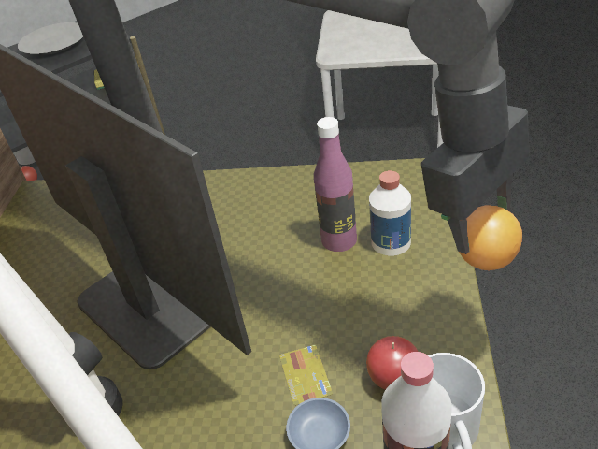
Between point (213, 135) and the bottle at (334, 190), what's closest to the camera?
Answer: the bottle at (334, 190)
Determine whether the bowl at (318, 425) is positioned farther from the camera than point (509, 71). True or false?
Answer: false
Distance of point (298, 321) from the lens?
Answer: 0.933 m
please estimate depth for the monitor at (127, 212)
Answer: 0.820 m
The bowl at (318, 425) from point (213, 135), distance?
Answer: 1.953 m
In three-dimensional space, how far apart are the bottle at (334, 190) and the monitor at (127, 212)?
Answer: 0.307 m
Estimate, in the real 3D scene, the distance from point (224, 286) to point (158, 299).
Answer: 0.309 m
